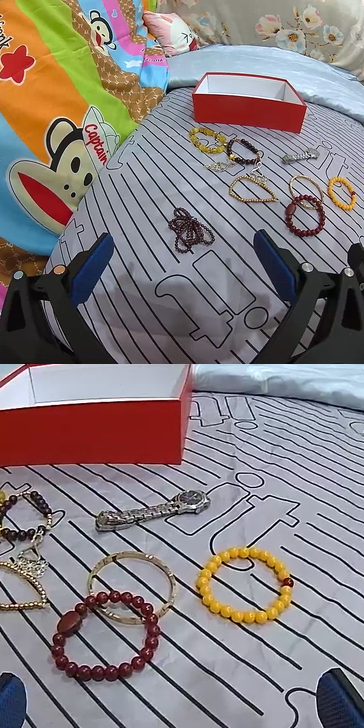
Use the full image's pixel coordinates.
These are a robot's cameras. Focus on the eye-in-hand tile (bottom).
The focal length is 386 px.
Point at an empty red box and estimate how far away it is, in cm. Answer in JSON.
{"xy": [77, 439], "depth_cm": 34.0}
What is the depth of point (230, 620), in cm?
23.4
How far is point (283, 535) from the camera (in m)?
0.284
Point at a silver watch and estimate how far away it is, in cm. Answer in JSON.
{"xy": [155, 511], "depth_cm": 30.1}
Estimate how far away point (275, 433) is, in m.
0.400
